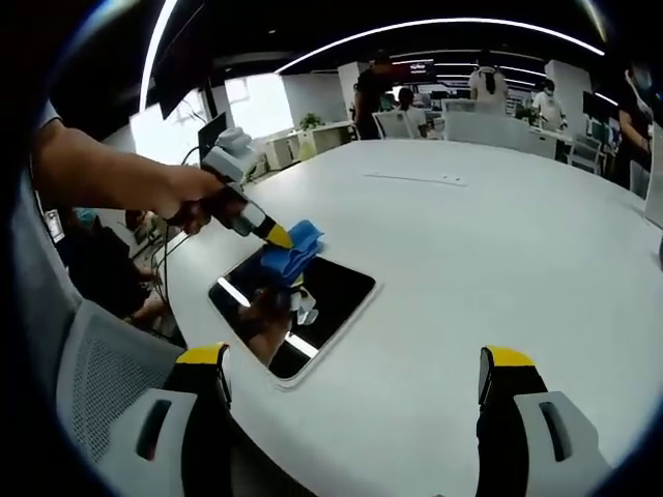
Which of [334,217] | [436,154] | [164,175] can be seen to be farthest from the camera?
[436,154]

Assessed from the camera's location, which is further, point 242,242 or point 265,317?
point 242,242

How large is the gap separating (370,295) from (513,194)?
0.438 meters

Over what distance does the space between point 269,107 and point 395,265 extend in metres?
5.276

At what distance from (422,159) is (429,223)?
1.378 feet

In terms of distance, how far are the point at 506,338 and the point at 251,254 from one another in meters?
0.403

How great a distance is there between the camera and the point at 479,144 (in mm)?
819

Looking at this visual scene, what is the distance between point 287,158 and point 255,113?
138.4 centimetres

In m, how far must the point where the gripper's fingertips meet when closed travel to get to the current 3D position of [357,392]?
0.070

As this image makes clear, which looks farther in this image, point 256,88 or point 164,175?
point 256,88

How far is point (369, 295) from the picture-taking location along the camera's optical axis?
242 millimetres

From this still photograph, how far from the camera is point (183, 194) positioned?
0.731 ft

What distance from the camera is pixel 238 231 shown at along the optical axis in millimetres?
286

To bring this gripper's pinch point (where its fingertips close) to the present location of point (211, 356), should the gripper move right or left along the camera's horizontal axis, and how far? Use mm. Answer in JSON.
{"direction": "left", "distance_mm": 73}

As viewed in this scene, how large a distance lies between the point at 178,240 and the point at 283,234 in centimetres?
50.1

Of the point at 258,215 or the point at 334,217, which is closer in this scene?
the point at 258,215

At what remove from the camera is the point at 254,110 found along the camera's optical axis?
12.401 ft

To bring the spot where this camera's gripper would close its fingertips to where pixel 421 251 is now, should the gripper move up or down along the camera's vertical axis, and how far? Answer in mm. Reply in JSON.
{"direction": "up", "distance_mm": 58}

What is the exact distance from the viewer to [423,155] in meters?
0.688

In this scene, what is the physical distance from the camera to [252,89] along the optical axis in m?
3.533

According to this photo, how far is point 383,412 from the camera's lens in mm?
139

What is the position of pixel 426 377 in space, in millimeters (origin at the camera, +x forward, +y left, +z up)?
(155, -74, -107)

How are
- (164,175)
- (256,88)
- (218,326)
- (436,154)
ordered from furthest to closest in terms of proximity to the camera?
(256,88) → (436,154) → (218,326) → (164,175)

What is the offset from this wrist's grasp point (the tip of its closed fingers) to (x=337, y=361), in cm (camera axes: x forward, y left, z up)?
(5.8, 1.4, -4.6)

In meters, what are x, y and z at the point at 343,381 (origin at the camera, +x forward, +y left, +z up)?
(0.168, -0.003, -0.113)

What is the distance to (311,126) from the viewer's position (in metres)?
3.678

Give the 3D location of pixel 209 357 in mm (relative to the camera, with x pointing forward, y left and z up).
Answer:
(82, 62, -50)
